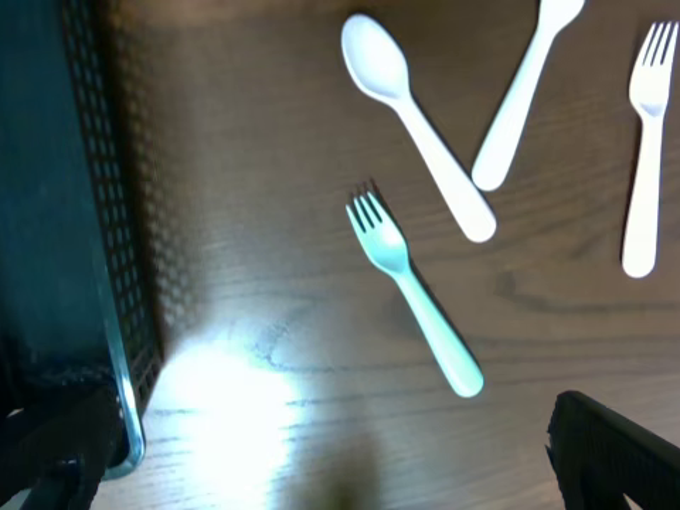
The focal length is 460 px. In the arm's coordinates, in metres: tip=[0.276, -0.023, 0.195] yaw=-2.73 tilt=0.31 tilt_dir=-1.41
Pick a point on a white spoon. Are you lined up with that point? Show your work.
White spoon: pixel (373, 57)
Spot straight below the gripper: (306, 266)
Error right in the image ≈ 0.040 m
Error up in the image ≈ 0.127 m
Image right, in the arm's axes = (cos(yaw), sin(yaw)) = (cos(-2.73), sin(-2.73)) = (-0.916, -0.400)
Image up, in the arm's axes = (-sin(yaw), cos(yaw)) = (0.400, -0.916)
Move = error right × image right + error up × image up = 0.040 × (-0.916, -0.400) + 0.127 × (0.400, -0.916) = (0.014, -0.132) m
Goal = tip + move = (0.276, -0.023) + (0.014, -0.132) = (0.290, -0.155) m
Distance to move = √(0.014² + (-0.132)²) = 0.133 m
Lined up (within 0.02 m)? 0.133 ≥ 0.02, so no
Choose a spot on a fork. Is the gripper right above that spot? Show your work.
Fork: pixel (383, 241)
Spot straight below the gripper: (306, 266)
Error right in the image ≈ 0.050 m
Error up in the image ≈ 0.016 m
Image right, in the arm's axes = (cos(yaw), sin(yaw)) = (cos(-2.73), sin(-2.73)) = (-0.916, -0.400)
Image up, in the arm's axes = (-sin(yaw), cos(yaw)) = (0.400, -0.916)
Move = error right × image right + error up × image up = 0.050 × (-0.916, -0.400) + 0.016 × (0.400, -0.916) = (-0.039, -0.035) m
Goal = tip + move = (0.276, -0.023) + (-0.039, -0.035) = (0.237, -0.058) m
Distance to move = √((-0.039)² + (-0.035)²) = 0.052 m
Lined up (within 0.02 m)? 0.052 ≥ 0.02, so no
